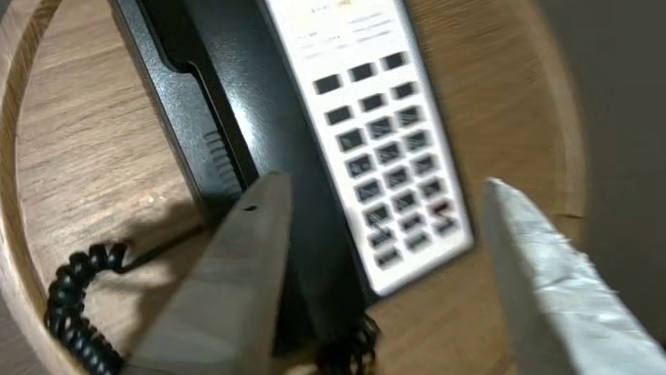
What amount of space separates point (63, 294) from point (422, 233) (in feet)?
0.64

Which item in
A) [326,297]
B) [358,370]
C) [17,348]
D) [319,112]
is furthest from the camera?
[17,348]

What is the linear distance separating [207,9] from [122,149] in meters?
0.10

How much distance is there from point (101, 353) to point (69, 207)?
78 millimetres

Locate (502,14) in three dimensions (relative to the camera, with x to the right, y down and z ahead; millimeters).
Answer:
(130, -132, 362)

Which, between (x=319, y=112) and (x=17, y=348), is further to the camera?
(x=17, y=348)

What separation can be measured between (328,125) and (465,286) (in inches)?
6.41

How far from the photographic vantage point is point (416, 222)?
276 mm

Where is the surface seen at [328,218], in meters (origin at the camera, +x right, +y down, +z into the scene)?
(-0.002, 0.015, 0.216)

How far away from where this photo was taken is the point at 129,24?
0.22 m

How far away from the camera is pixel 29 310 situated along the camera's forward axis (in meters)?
0.23

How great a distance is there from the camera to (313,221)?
213mm

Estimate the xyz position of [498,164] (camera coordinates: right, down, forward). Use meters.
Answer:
(0.123, -0.016, 0.348)

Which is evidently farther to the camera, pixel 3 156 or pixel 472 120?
pixel 472 120

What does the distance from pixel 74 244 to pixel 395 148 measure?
18.0 cm

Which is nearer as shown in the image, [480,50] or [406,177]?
[406,177]

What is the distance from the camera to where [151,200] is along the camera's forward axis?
0.26 meters

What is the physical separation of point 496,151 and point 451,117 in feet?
0.15

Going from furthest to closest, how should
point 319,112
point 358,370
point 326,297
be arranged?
point 358,370, point 319,112, point 326,297

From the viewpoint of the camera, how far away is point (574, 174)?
37.1 cm

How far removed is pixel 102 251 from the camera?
24.1 centimetres

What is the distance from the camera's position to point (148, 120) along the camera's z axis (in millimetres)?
265

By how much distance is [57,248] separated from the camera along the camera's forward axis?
24.2 cm
